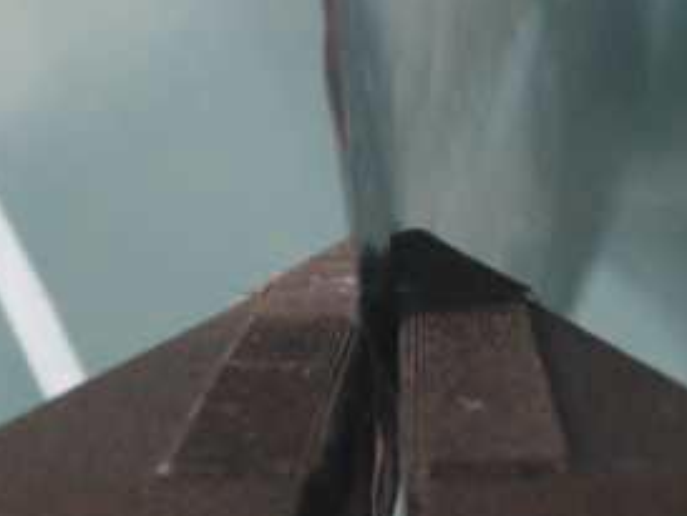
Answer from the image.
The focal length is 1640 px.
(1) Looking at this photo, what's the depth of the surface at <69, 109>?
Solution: 377 mm
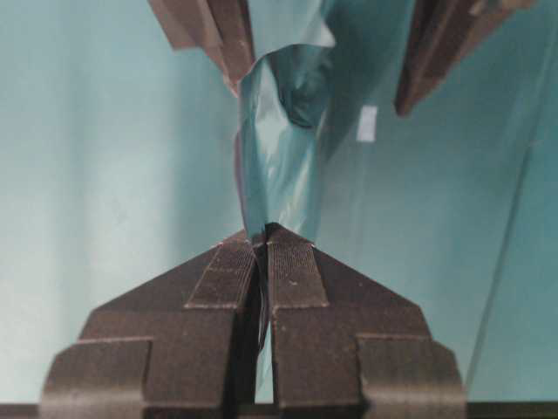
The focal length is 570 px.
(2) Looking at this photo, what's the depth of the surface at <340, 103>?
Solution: 293 mm
